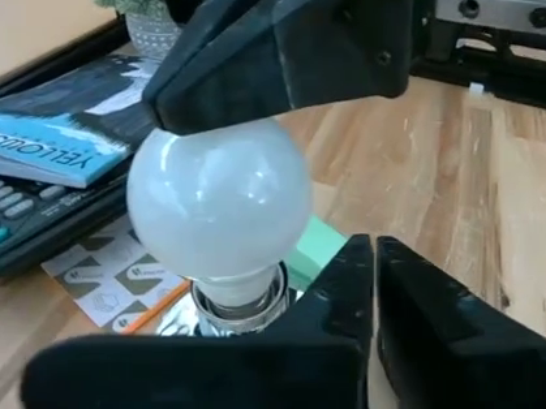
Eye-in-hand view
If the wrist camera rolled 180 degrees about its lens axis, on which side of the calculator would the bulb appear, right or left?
left
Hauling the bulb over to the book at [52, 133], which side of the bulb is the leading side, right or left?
left
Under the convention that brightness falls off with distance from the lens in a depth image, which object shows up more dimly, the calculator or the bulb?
the calculator
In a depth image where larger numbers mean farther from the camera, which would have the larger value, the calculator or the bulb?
the calculator
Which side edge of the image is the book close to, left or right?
left
